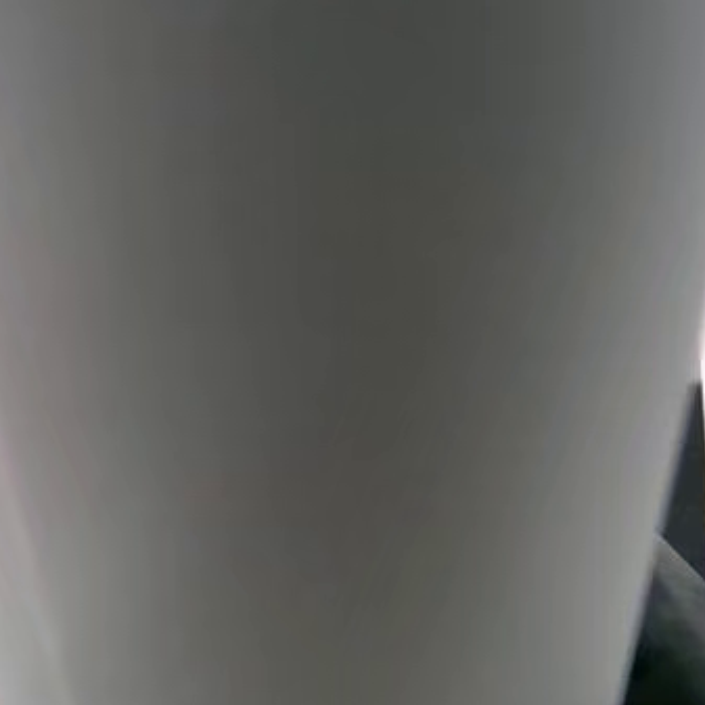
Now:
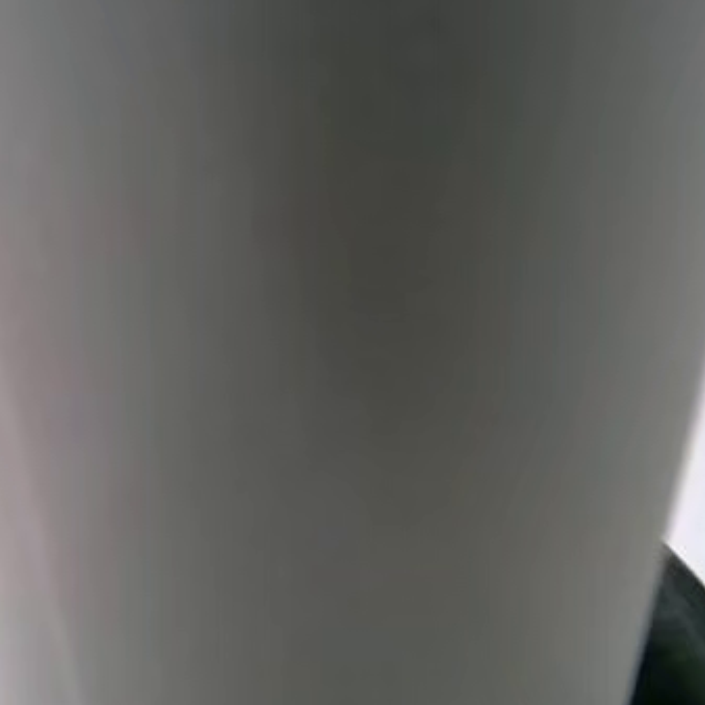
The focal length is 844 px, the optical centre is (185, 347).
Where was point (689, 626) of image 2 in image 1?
on the gripper
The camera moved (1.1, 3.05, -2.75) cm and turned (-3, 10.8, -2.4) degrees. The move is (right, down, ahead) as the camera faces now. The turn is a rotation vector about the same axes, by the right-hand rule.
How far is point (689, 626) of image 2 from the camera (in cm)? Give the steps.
Match in image 1: it moves with the camera, so can't triangulate
Estimated depth ≈ 6.4 cm
